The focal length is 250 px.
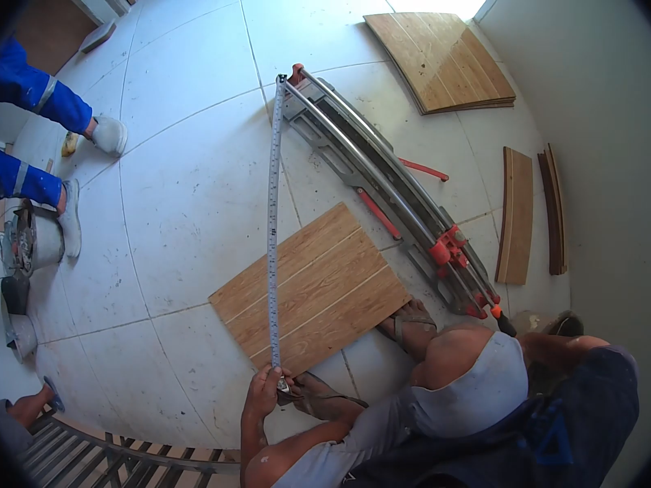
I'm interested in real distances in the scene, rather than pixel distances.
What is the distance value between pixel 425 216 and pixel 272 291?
1.262 feet

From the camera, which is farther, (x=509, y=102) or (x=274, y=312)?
(x=509, y=102)

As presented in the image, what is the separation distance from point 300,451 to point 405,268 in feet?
1.510

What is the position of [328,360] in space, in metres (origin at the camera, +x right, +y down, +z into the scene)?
(0.007, 0.297, 0.589)

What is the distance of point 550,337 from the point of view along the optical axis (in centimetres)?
31.8

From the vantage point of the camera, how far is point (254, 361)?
1.812 ft

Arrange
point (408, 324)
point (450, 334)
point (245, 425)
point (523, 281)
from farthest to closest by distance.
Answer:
point (523, 281)
point (408, 324)
point (245, 425)
point (450, 334)

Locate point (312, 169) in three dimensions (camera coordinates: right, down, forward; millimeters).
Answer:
(-33, -177, 579)

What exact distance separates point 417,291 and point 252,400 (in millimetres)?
461

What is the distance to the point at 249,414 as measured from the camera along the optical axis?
396 millimetres

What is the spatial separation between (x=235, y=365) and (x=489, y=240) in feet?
2.524

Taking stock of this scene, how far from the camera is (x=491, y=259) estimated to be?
0.587m

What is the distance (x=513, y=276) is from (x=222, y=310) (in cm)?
80.6

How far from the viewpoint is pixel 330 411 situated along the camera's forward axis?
51.4 centimetres

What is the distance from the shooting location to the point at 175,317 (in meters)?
0.584

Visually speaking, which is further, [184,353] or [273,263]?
[184,353]

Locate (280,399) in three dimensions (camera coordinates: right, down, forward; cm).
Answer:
(-9.6, 32.8, 44.9)

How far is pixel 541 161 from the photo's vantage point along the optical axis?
576mm

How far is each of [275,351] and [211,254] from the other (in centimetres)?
28.2

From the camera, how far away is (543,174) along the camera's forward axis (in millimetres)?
585

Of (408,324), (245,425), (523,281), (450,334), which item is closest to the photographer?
(450,334)

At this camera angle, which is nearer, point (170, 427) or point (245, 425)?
point (245, 425)

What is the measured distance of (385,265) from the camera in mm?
553
